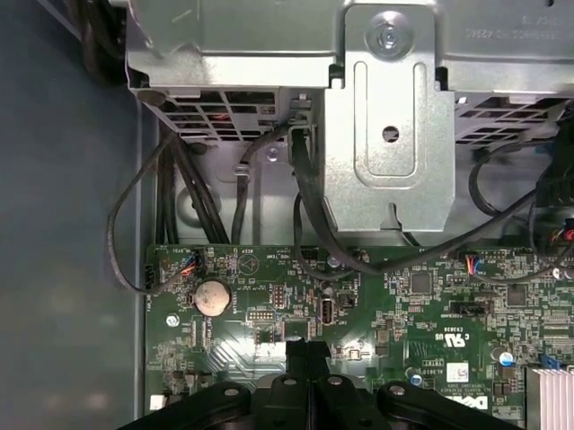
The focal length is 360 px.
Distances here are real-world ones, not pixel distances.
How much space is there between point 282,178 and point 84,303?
5.11 inches

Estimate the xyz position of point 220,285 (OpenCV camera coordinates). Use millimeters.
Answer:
(-38, 41, 205)

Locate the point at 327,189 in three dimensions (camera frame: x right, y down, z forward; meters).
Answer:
(0.015, -0.009, 0.131)

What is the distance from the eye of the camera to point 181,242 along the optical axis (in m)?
0.229

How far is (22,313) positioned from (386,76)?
0.151 meters

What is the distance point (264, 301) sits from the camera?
21.2cm

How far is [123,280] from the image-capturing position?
0.173m

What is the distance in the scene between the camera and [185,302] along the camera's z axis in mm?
211

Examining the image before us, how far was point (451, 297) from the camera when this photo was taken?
214 mm

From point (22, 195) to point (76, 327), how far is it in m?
0.061

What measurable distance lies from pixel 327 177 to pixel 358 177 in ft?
0.038

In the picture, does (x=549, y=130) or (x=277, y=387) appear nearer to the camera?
(x=277, y=387)

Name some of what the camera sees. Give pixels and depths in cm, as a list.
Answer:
- silver drive bracket (390,135): 13.3 cm

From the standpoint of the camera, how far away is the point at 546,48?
136 mm

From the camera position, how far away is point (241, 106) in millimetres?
157

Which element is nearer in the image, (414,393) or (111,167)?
(414,393)

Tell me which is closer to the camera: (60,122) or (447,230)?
(60,122)

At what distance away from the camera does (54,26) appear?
0.130 meters
